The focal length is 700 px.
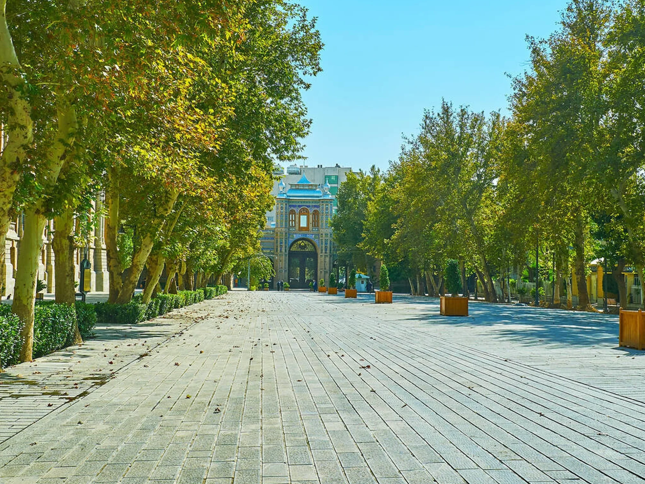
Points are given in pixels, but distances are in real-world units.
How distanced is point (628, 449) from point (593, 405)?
2.18 metres

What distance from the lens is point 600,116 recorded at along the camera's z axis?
28181 mm

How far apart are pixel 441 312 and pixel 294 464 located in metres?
24.2

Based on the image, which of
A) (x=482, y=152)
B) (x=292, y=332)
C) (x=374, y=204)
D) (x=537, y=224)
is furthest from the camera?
(x=374, y=204)

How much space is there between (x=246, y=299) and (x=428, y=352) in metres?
38.9

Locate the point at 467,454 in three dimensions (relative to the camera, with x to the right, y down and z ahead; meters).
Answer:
(1.16, 1.69, 5.67)

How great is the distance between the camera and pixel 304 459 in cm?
544

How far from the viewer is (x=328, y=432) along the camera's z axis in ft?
21.1

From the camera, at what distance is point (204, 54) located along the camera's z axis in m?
17.7

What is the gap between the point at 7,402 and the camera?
7986 mm

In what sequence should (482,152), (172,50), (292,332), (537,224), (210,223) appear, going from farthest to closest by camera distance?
(482,152), (537,224), (210,223), (292,332), (172,50)

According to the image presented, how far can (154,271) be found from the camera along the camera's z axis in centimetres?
2665

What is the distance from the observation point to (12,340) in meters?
11.0

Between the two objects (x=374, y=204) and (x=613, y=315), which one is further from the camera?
(x=374, y=204)

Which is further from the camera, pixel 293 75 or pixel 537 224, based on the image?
pixel 537 224

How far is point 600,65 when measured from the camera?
101 ft

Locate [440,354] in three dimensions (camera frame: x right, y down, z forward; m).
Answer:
(2.25, 2.14, 13.52)

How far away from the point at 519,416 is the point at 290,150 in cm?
1656

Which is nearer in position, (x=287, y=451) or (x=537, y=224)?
(x=287, y=451)

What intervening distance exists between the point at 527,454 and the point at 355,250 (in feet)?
232

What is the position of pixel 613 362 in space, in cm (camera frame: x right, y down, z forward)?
(493, 205, 1213)

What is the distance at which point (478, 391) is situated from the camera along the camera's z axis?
8893 mm

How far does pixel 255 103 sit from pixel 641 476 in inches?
648
